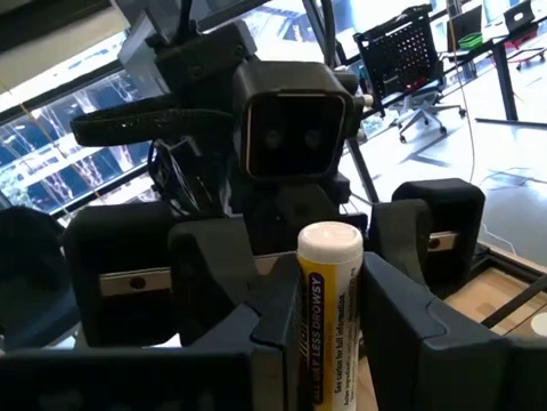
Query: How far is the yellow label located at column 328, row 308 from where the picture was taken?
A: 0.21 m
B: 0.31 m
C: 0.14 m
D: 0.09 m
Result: D
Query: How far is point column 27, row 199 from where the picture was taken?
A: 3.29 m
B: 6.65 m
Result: A
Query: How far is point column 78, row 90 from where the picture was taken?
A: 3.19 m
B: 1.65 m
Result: A
